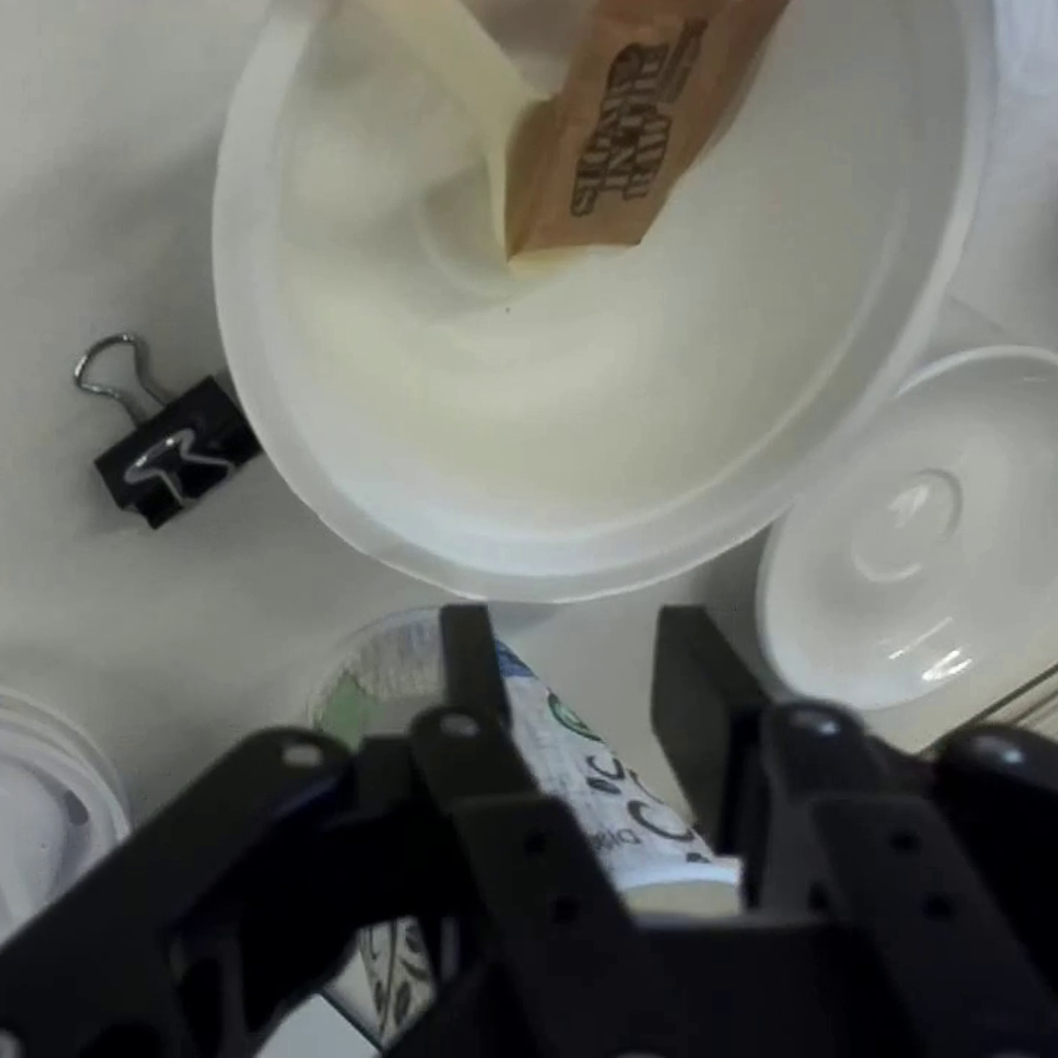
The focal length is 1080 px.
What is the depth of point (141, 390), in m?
0.233
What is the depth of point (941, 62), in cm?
20.0
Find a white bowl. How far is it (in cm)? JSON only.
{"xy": [548, 431], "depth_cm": 24.2}
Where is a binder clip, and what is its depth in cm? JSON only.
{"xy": [188, 443], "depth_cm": 21.3}
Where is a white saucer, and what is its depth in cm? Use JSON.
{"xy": [920, 548], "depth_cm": 32.7}
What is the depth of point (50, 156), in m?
0.205
